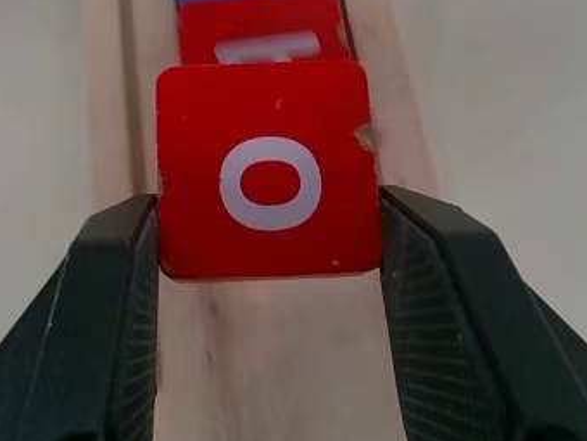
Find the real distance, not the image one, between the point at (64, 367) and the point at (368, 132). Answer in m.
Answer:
Approximately 0.06 m.
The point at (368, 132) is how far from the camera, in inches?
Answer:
Approximately 4 in.
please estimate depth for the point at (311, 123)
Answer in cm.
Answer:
Approximately 10 cm.
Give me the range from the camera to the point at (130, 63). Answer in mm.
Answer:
Approximately 141 mm.
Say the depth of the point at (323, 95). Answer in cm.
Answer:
Approximately 10 cm.
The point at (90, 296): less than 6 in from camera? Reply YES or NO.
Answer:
YES.
